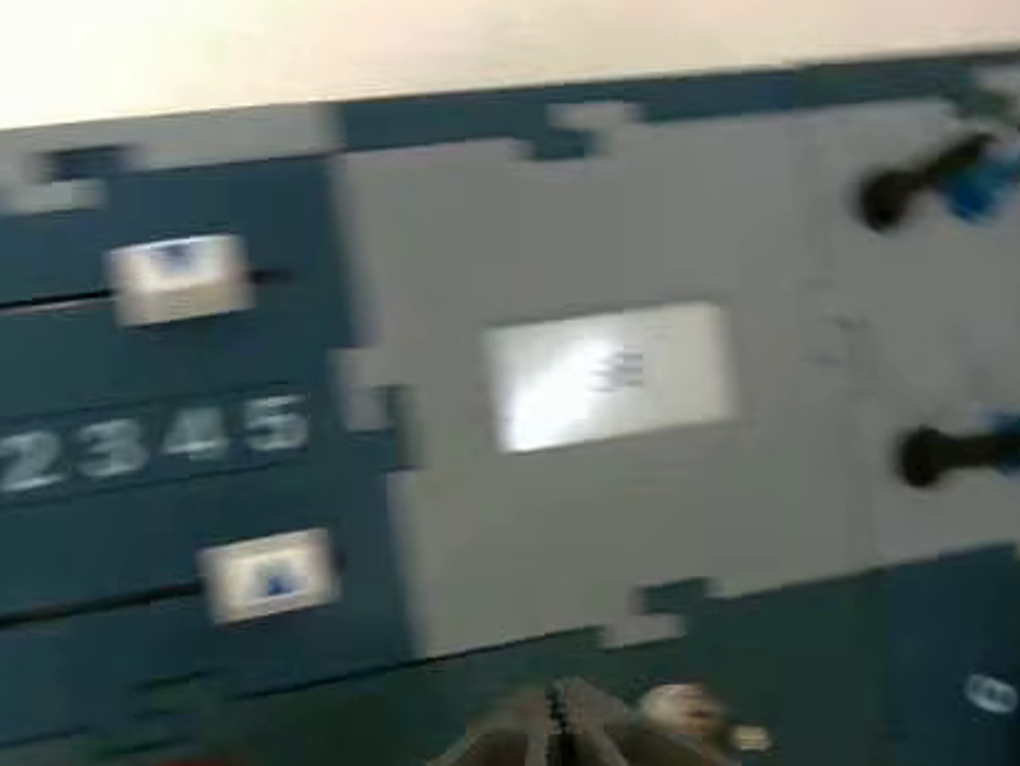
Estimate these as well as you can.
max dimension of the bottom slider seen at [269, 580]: 2 centimeters.
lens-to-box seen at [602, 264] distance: 21 centimeters.
